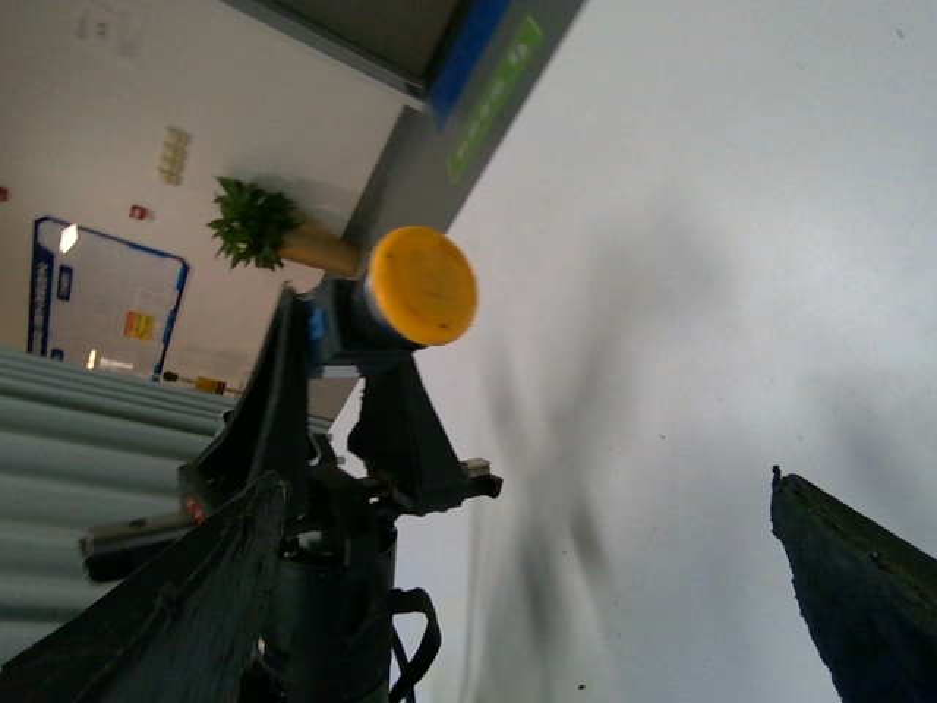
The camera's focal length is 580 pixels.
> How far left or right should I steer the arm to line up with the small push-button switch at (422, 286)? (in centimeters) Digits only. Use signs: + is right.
-2.2
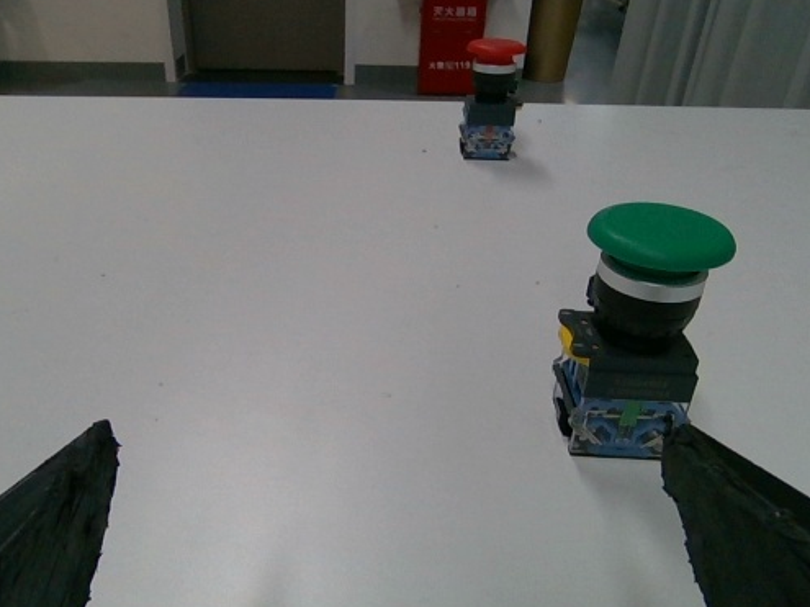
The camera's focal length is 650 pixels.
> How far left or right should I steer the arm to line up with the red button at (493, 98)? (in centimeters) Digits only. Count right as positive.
+10.2
